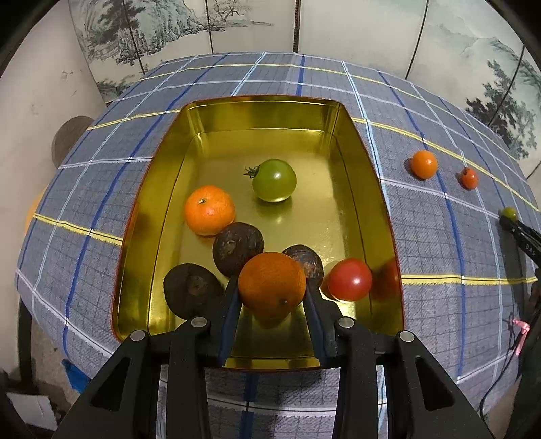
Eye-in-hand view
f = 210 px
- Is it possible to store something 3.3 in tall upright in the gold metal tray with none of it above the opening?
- no
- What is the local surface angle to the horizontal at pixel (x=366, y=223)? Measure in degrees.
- around 88 degrees
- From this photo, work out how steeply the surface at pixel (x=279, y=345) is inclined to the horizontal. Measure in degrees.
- around 1 degree
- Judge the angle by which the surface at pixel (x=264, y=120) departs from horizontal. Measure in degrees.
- around 89 degrees
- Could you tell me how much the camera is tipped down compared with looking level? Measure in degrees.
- around 61 degrees
